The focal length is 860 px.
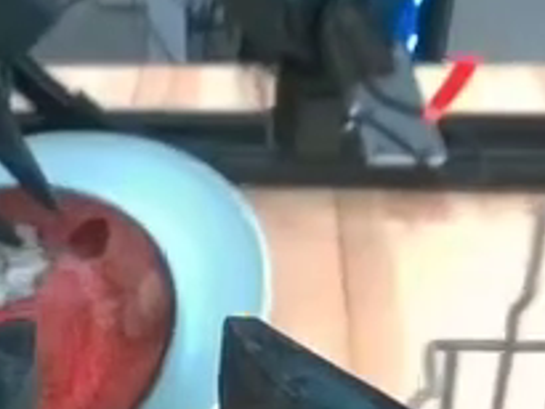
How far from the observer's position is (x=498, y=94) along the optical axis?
2.395ft

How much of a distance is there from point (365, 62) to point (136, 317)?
255 mm

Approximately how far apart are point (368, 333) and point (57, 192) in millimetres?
187

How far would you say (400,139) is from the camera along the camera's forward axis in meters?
0.608

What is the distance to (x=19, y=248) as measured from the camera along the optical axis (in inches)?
17.00

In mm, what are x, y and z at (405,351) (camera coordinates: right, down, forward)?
(67, 79, 490)

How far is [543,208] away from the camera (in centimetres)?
60.9

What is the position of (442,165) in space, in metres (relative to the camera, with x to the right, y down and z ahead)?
(0.108, -0.025, 0.615)

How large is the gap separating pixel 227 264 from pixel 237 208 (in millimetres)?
36

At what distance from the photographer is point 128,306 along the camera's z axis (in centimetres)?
40.7

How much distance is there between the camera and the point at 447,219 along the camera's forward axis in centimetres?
59.6

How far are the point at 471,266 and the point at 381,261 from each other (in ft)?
0.168

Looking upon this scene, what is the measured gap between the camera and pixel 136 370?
0.389 metres

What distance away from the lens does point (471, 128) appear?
2.147 ft

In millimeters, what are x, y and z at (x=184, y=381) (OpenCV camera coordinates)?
(-40, 80, 394)

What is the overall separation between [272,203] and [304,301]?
10.3cm

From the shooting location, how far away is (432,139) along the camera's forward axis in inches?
24.32
